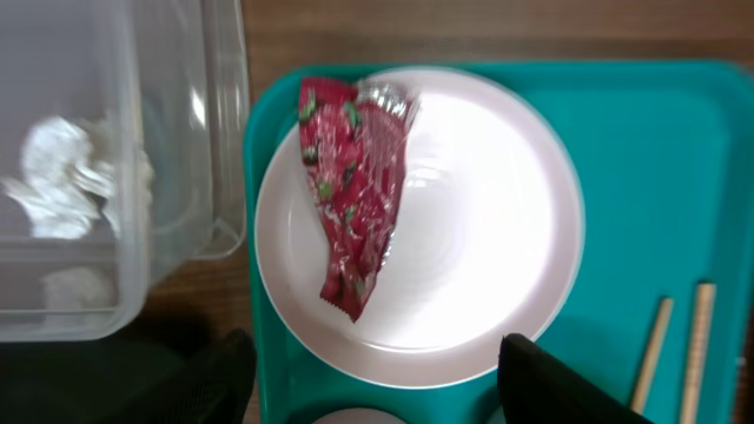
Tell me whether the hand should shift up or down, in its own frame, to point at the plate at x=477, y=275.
down

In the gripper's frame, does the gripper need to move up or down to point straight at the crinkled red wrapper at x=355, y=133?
up

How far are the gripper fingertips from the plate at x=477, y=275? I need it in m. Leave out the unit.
0.156

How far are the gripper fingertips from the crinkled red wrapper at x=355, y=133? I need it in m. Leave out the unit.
0.123

